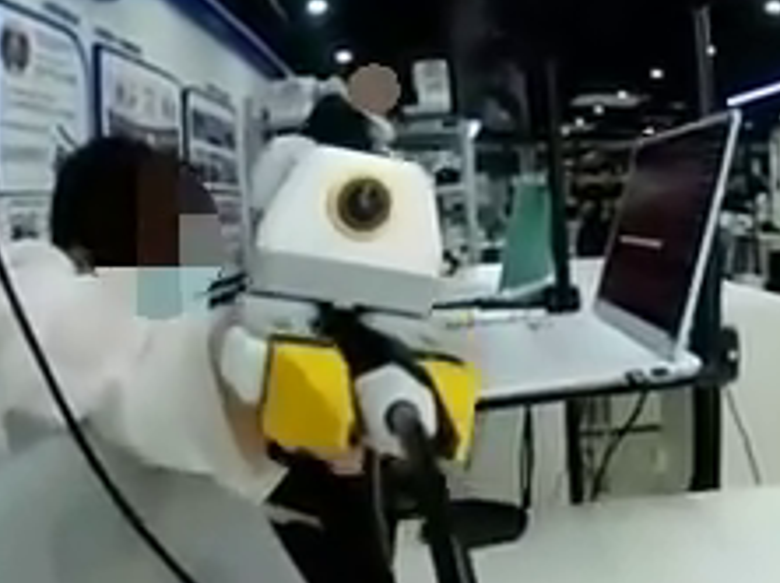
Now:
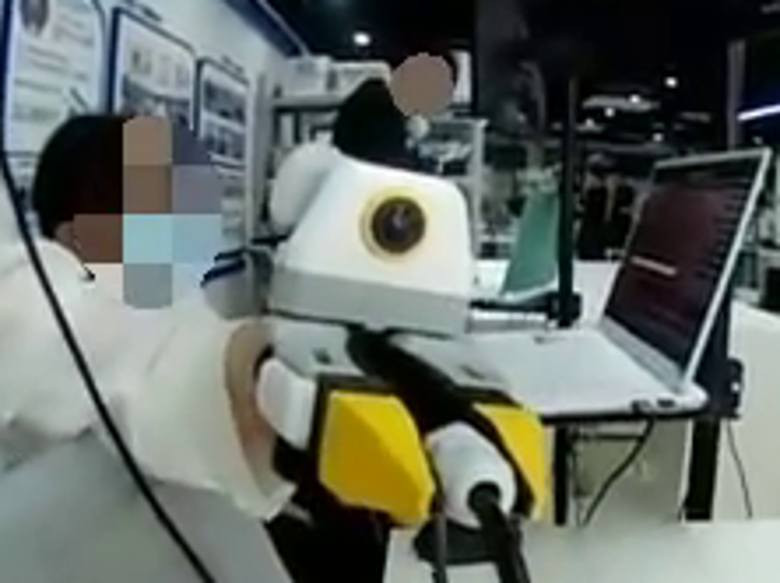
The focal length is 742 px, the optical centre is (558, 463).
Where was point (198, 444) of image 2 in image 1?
[189, 428]
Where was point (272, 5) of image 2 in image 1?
[252, 30]
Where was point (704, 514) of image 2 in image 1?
[712, 484]
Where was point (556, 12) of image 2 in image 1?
[523, 3]
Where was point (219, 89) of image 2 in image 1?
[207, 117]
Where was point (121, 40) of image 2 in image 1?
[104, 75]
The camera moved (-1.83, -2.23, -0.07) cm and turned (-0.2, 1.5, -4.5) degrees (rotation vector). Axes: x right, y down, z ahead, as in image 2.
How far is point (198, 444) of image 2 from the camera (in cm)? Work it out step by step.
Same point in image 1: (189, 428)
Lens distortion: too large to triangulate
Depth by eye ≈ 30.4 cm
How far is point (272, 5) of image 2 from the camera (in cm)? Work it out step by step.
Same point in image 1: (252, 30)
Lens distortion: too large to triangulate
Depth by eye ≈ 316.5 cm
